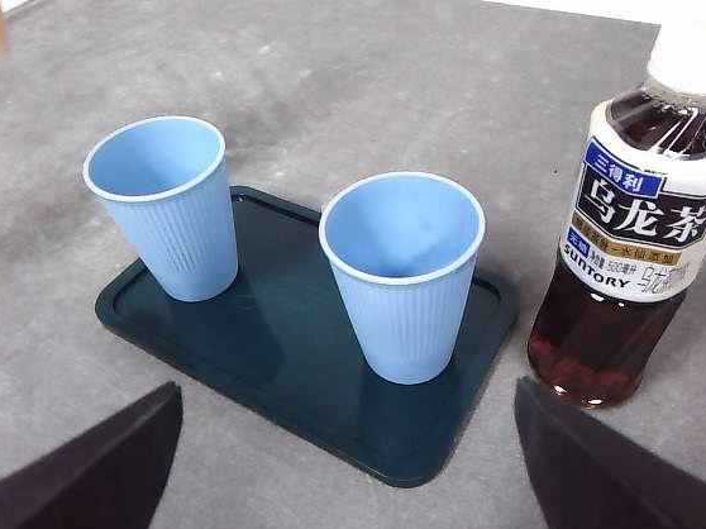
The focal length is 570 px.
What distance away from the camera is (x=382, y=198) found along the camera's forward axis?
12.45 inches

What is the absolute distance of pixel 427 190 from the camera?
30.9cm

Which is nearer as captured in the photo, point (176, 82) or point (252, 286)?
point (252, 286)

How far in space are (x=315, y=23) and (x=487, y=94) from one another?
249 millimetres

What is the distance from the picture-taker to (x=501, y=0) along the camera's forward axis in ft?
2.212

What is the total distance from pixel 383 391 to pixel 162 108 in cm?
39.7

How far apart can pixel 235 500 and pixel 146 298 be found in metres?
0.164

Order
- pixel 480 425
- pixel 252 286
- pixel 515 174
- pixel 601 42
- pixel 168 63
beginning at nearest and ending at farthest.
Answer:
pixel 480 425 < pixel 252 286 < pixel 515 174 < pixel 601 42 < pixel 168 63

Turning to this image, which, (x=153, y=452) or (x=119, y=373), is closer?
(x=153, y=452)

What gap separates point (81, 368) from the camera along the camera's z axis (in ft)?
1.222

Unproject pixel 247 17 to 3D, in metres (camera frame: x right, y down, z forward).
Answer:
(-0.130, -0.304, 0.701)

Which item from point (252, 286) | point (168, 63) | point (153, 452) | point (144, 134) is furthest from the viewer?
point (168, 63)

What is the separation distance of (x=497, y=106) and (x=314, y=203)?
0.204 metres

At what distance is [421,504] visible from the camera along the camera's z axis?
29.8 centimetres

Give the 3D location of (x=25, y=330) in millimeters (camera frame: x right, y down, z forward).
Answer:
(-227, 46, 397)

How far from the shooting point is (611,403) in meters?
0.320

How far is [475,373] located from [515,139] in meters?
0.244

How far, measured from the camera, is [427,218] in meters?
0.319

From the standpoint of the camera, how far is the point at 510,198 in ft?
1.466

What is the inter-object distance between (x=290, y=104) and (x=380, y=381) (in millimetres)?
329

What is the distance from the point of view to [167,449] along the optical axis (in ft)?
0.370

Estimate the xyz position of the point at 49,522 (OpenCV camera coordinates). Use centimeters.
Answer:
(-4.1, 3.5, 7.7)
